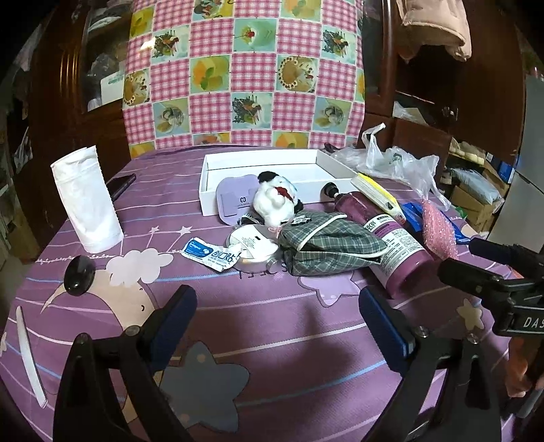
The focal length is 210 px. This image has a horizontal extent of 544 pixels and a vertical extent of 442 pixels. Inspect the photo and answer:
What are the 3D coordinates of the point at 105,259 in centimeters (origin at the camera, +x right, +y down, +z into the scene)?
(-22.2, 4.1, 20.0)

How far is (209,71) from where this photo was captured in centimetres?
44.0

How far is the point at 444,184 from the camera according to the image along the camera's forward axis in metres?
0.96

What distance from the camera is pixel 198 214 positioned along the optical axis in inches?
11.48

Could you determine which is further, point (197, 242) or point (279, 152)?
point (279, 152)

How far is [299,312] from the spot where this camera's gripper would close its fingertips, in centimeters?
5.7

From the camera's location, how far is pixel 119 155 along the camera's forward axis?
0.54 metres

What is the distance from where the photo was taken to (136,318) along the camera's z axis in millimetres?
146

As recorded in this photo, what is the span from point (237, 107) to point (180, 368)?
1.993 ft

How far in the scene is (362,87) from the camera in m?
0.51

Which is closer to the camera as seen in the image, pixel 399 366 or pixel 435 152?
pixel 399 366

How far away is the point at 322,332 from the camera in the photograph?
153 millimetres

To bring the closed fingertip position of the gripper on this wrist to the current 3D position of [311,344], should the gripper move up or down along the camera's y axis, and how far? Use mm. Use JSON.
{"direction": "down", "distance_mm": 56}

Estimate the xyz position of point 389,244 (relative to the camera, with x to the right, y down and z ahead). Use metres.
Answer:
(0.104, 0.015, 0.172)

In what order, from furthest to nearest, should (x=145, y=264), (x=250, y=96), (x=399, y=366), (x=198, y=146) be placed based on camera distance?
(x=198, y=146)
(x=250, y=96)
(x=145, y=264)
(x=399, y=366)

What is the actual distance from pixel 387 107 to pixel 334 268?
69.1cm

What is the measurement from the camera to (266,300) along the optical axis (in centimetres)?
17.9

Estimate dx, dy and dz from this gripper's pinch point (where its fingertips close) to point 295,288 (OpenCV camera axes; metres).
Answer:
(0.018, 0.022, 0.061)

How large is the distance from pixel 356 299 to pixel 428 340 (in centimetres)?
12.6

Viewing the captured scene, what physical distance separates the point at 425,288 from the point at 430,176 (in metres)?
0.22

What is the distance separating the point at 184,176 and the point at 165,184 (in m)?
0.05

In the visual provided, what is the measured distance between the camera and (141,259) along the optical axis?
0.21 metres

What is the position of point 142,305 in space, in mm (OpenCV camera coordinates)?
(-128, 74, 159)

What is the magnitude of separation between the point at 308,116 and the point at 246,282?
555 millimetres

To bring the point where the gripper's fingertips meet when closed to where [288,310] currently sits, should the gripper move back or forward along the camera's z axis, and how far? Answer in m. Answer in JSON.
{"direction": "forward", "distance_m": 0.039}

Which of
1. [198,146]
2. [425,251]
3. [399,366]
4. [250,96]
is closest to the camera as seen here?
[399,366]

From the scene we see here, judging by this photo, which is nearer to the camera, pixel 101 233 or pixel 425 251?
pixel 425 251
